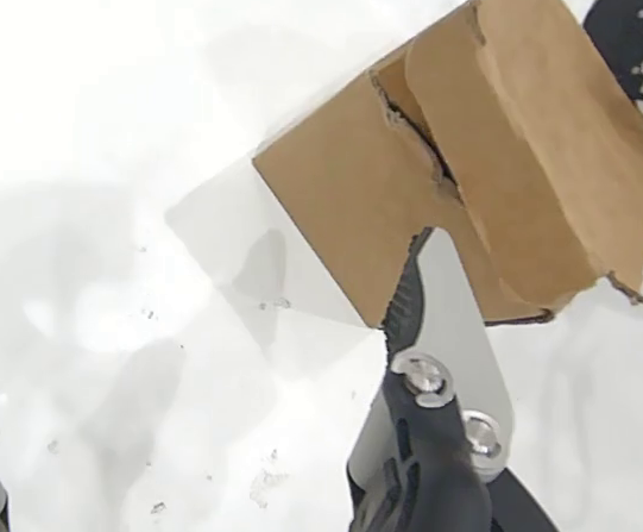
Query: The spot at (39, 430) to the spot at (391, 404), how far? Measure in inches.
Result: Roughly 5.1 in.
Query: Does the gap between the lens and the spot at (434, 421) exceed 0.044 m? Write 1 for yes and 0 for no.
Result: 1
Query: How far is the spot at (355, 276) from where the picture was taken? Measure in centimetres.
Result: Its depth is about 21.9 cm.
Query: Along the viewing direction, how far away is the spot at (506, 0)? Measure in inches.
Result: 6.4 in from the camera.
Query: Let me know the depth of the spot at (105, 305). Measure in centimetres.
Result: Depth: 18.4 cm.
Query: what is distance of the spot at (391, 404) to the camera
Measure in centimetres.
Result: Close to 9.1 cm.
